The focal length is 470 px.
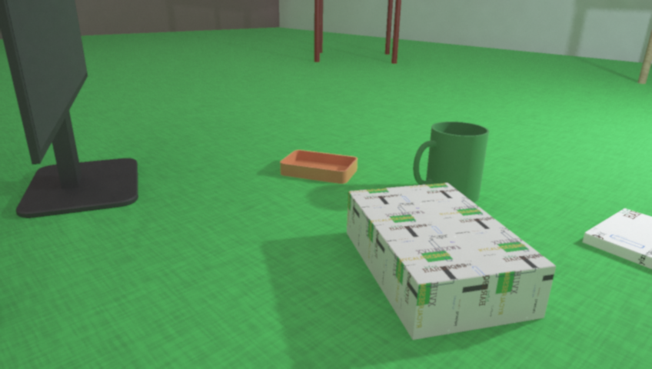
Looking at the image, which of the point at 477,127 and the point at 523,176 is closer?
the point at 477,127

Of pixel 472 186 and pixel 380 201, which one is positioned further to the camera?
pixel 472 186

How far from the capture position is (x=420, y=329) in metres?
0.456

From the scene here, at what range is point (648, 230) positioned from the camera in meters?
0.654

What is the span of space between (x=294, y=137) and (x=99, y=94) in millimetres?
792

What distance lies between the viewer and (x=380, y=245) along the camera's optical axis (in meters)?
0.530

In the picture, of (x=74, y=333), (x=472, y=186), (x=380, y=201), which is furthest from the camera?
(x=472, y=186)

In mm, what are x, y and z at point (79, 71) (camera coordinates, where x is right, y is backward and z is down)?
(-463, -883, -213)

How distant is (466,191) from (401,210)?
0.695ft

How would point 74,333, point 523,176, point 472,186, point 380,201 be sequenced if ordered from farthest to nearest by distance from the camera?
point 523,176 → point 472,186 → point 380,201 → point 74,333

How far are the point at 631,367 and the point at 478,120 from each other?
924 millimetres

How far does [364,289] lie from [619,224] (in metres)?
0.400

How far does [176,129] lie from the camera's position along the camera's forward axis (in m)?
1.145

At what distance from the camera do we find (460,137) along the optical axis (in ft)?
2.353

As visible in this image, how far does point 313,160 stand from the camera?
36.66 inches

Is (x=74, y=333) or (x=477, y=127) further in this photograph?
(x=477, y=127)

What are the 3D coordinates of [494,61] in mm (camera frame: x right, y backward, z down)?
(870, -2423, -632)

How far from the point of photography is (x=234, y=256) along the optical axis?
1.969 ft

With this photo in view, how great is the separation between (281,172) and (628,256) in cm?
55.2

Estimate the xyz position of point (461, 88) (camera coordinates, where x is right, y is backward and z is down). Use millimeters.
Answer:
(493, -1707, -348)

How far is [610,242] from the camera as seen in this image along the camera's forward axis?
2.039 feet

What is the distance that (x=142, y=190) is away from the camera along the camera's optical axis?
2.604 ft

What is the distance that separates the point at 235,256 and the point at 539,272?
353 mm
